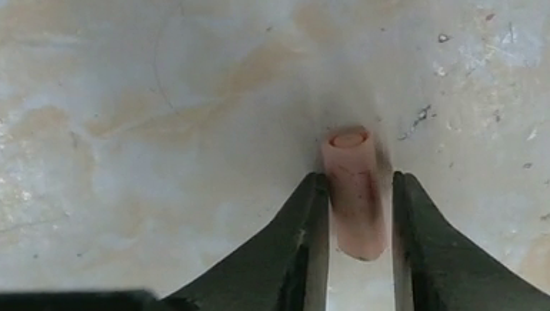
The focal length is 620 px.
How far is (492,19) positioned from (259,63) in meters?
0.055

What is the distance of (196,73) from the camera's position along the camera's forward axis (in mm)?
139

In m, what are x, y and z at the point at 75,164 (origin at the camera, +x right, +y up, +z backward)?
(-0.044, -0.002, -0.147)

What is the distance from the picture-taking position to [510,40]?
140mm

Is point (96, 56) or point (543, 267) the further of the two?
point (543, 267)

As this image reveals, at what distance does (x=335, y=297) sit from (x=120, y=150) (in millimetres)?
68

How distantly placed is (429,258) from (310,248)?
20 mm

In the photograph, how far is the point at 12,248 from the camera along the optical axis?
0.155m

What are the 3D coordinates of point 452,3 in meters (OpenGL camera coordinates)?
(0.040, 0.035, -0.135)

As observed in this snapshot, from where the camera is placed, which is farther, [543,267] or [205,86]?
[543,267]

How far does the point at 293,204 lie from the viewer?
121mm

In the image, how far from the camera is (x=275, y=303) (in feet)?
0.249

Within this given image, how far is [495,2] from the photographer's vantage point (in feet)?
0.445

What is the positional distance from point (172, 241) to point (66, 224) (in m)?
0.024

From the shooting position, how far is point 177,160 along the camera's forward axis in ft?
0.486

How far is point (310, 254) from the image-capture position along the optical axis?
9.9cm

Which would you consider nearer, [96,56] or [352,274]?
[96,56]

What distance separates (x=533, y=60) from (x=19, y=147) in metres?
0.120

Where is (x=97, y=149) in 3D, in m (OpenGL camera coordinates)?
(-0.039, 0.002, -0.146)

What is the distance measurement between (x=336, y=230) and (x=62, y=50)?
7.6cm

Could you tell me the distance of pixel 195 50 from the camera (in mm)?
137
